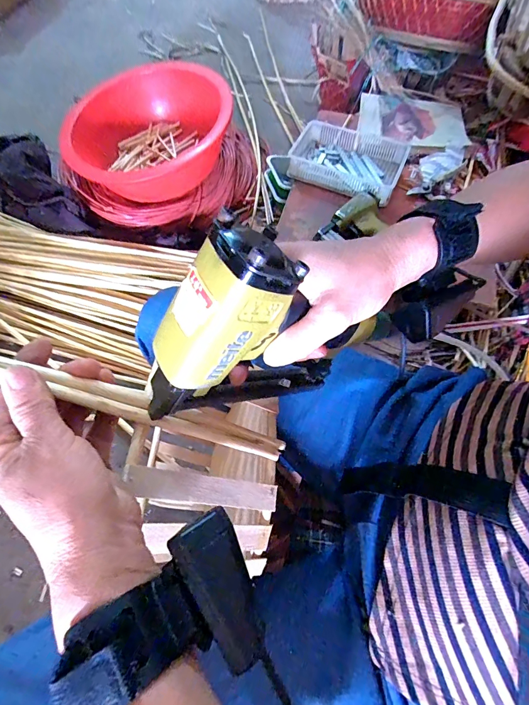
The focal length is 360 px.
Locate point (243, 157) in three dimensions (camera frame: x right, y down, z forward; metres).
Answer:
(-0.068, -0.626, 1.143)

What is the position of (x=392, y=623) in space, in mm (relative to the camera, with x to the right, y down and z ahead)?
(101, 212, 279)

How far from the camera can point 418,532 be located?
0.940 ft

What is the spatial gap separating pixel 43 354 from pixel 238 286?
0.16 meters

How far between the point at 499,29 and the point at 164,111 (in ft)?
2.84

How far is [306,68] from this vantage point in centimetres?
179.7

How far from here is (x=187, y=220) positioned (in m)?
0.97

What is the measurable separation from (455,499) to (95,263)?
0.88 m

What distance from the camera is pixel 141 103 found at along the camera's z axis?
105.9cm

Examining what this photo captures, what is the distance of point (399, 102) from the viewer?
0.93 m

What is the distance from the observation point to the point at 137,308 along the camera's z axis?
0.85m

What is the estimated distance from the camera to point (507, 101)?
0.79m

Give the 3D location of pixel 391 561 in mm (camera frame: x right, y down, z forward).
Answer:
(106, 173, 296)

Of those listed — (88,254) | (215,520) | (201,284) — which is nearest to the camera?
(201,284)

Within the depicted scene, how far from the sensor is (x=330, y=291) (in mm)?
211

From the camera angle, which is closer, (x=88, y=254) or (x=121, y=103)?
(x=88, y=254)

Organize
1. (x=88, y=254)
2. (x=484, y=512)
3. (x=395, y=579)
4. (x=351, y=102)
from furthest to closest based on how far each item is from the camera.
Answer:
1. (x=351, y=102)
2. (x=88, y=254)
3. (x=395, y=579)
4. (x=484, y=512)

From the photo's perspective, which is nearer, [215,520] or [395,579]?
[215,520]

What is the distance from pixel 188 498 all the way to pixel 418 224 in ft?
0.81

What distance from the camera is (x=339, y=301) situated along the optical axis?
210 millimetres

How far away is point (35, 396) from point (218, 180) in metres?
0.93

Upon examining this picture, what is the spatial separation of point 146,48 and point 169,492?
1.84m

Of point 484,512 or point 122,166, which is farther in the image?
point 122,166
